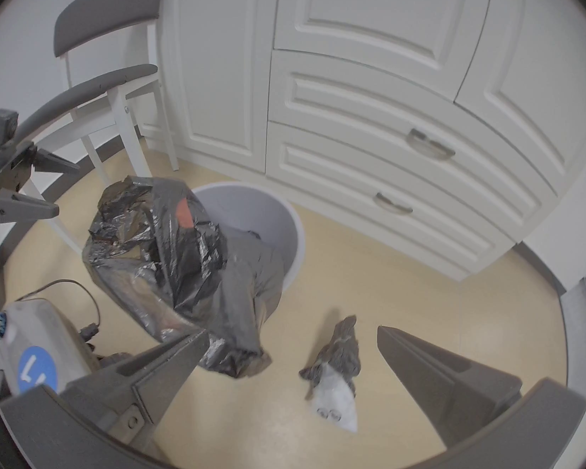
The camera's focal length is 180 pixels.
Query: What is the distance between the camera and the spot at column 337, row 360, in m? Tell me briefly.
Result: Depth: 0.267 meters.
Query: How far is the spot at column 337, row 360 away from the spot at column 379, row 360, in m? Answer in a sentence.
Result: I'd say 0.185 meters.
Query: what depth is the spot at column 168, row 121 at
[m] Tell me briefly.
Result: 0.588 meters or so.
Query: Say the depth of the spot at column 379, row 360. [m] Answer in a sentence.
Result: Its depth is about 0.359 meters.
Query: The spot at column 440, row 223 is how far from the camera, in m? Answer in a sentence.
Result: The depth is 0.424 meters.
